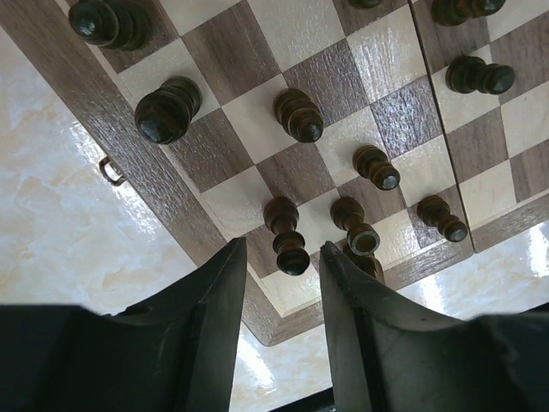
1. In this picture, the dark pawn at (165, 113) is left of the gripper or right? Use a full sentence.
In the photo, the dark pawn at (165, 113) is found to the left of the gripper.
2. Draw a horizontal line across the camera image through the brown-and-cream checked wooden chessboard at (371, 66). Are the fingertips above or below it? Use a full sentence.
In the camera image, the fingertips are below the brown-and-cream checked wooden chessboard at (371, 66).
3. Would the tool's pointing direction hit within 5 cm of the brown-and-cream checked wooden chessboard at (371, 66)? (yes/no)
No
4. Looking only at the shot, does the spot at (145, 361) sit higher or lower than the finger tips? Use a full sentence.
The spot at (145, 361) is lower in the shot.
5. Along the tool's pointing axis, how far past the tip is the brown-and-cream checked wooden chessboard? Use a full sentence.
To be level with the brown-and-cream checked wooden chessboard, the gripper must still advance 5.8 cm.
